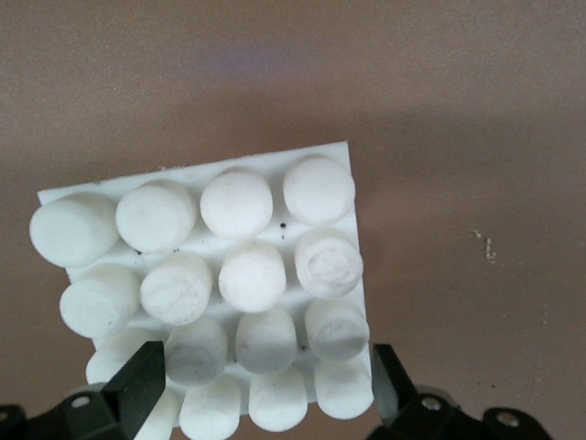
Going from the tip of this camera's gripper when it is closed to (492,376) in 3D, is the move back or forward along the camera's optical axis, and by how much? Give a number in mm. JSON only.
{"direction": "forward", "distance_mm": 26}

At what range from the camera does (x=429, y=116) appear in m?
0.15

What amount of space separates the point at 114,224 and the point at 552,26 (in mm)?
196

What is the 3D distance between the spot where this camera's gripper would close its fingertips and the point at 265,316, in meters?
0.02

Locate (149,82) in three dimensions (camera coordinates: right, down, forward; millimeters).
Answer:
(-57, -54, 138)

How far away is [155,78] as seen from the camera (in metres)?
0.14

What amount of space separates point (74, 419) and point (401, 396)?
96 mm

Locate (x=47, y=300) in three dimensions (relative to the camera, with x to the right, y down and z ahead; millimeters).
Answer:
(-113, 36, 160)

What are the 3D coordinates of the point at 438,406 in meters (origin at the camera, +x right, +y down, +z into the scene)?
(0.041, 0.053, 0.101)

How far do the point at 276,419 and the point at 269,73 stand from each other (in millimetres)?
151

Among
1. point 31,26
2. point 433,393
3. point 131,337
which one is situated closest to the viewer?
point 433,393

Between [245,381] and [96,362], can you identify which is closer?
[96,362]

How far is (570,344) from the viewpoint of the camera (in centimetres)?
18.8

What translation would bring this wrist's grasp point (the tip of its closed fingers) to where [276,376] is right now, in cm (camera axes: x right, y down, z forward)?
(0.2, 1.3, 0.3)

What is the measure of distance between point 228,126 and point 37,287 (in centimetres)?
11.3

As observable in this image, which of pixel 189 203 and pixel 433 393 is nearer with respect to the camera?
pixel 433 393

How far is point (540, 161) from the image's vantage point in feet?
0.52

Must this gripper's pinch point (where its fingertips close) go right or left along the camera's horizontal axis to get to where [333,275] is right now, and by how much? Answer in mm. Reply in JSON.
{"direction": "right", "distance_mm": 26}

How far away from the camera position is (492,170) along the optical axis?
6.26 inches

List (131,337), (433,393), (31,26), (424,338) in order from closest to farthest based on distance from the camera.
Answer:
(433,393)
(31,26)
(131,337)
(424,338)

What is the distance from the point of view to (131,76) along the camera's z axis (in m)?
0.14

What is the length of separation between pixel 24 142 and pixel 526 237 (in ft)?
0.74

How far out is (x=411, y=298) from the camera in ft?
0.57

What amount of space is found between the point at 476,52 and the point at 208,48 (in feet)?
0.36

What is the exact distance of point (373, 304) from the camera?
0.572 feet

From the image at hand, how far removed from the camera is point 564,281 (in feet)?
0.58

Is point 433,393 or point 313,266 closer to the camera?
point 433,393
